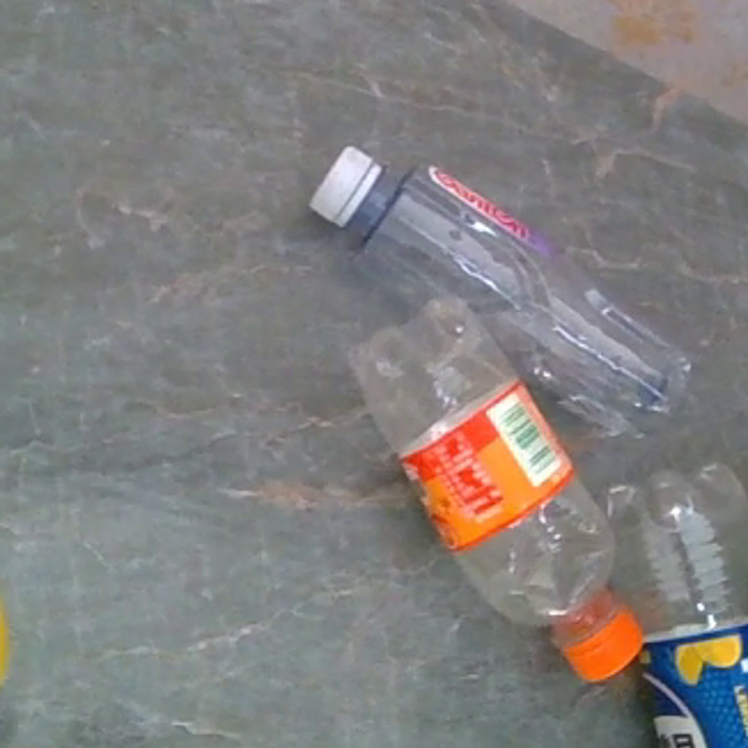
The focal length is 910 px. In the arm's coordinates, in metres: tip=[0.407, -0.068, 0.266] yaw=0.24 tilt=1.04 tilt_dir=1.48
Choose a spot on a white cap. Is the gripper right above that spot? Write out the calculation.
White cap: pixel (352, 177)
Where the gripper would land: (88, 693)
Gap right in the image ≈ 0.066 m
Gap up in the image ≈ 0.192 m
Image right, in the arm's axes = (cos(yaw), sin(yaw)) = (cos(0.24), sin(0.24)) = (0.971, 0.238)
Image up, in the arm's axes = (-sin(yaw), cos(yaw)) = (-0.238, 0.971)
Move = gap right * image right + gap up * image up = 0.066 * (0.971, 0.238) + 0.192 * (-0.238, 0.971) = (0.018, 0.202) m
Target = tip + move = (0.407, -0.068) + (0.018, 0.202) = (0.425, 0.134) m
Length of the move = sqrt(0.018^2 + 0.202^2) = 0.203 m
Lined up (within 0.02 m)? 0.203 >= 0.02, so no
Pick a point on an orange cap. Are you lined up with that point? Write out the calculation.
Orange cap: pixel (602, 655)
Where the gripper would land: (88, 693)
Gap right in the image ≈ 0.179 m
Gap up in the image ≈ 0.015 m
Image right, in the arm's axes = (cos(yaw), sin(yaw)) = (cos(0.24), sin(0.24)) = (0.971, 0.238)
Image up, in the arm's axes = (-sin(yaw), cos(yaw)) = (-0.238, 0.971)
Move = gap right * image right + gap up * image up = 0.179 * (0.971, 0.238) + 0.015 * (-0.238, 0.971) = (0.170, 0.057) m
Target = tip + move = (0.407, -0.068) + (0.170, 0.057) = (0.577, -0.011) m
Length of the move = sqrt(0.170^2 + 0.057^2) = 0.179 m
Lined up (within 0.02 m)? 0.179 >= 0.02, so no
